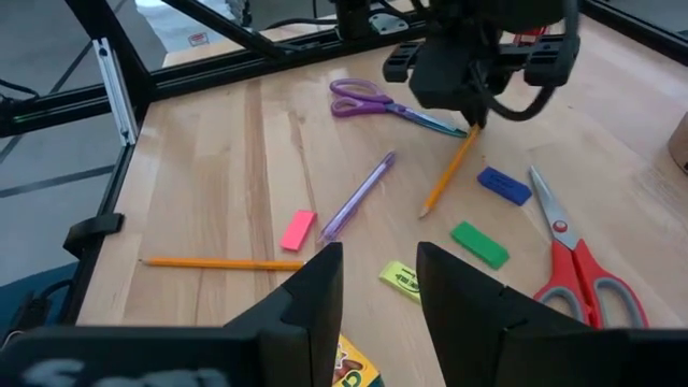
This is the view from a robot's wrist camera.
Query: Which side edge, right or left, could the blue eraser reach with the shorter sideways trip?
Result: right
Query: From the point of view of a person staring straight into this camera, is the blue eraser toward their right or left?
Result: left
